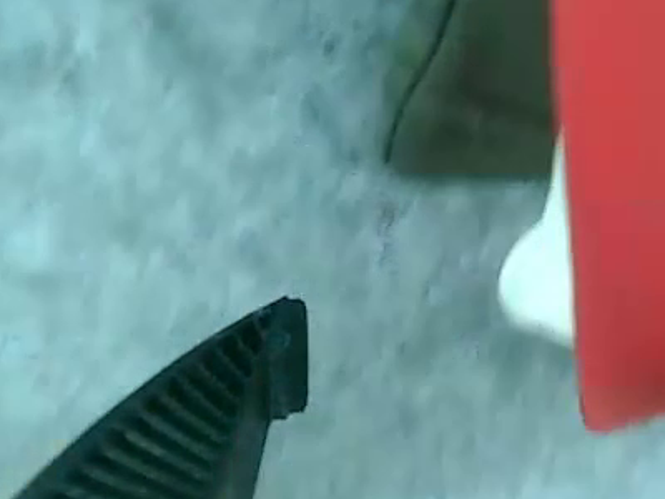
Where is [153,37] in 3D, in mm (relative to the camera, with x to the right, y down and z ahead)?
(-28, -33, 115)

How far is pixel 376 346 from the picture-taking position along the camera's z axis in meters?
0.15

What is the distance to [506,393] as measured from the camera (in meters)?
0.15

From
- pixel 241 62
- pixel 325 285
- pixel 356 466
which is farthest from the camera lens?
pixel 356 466

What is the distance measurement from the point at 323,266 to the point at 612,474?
0.266 feet

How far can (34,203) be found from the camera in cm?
13.9

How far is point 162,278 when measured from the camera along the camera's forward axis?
146 mm

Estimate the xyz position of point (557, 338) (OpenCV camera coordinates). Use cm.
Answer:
(4.3, 1.7, 14.2)

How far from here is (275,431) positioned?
170 millimetres

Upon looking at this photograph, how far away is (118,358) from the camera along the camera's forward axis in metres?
0.16

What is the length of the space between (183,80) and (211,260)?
0.121 feet

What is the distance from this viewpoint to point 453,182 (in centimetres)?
12.4

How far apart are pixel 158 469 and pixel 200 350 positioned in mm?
23

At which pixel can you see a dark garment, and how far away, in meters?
(471,69), 0.108 meters

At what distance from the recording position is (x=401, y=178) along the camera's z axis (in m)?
0.12

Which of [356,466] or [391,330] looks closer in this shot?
[391,330]

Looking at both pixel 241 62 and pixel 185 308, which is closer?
pixel 241 62

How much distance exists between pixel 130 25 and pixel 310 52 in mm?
28
